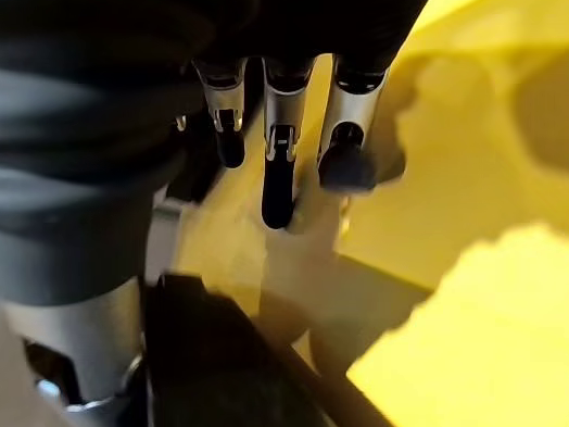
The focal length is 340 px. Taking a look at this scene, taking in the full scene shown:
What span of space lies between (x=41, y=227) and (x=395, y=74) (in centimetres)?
13.9

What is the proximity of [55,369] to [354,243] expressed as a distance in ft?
0.37

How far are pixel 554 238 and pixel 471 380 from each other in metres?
0.04

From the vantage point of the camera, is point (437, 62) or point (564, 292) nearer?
point (564, 292)

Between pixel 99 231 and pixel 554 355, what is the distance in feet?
0.35

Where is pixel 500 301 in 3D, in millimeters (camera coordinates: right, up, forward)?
(57, -24, 94)

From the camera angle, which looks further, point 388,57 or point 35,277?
point 388,57

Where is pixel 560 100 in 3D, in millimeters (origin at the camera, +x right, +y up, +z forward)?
(70, 29, 91)

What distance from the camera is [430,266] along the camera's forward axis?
0.375ft

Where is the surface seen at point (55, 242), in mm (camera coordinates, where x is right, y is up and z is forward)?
(-45, -6, 66)

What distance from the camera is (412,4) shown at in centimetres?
8.0

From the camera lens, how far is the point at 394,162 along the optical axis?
0.14 m

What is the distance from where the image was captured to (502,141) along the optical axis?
0.10m

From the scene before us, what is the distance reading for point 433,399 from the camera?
10.3cm

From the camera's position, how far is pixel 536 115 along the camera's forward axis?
0.10m

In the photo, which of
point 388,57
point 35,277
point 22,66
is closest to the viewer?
point 22,66

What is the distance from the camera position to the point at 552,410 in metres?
0.08

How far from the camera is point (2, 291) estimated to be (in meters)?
0.07

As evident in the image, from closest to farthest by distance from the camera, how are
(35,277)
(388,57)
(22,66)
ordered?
1. (22,66)
2. (35,277)
3. (388,57)

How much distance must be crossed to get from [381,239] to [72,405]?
0.12 m

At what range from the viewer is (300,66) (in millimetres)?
104

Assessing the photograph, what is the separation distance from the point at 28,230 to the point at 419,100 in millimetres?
130
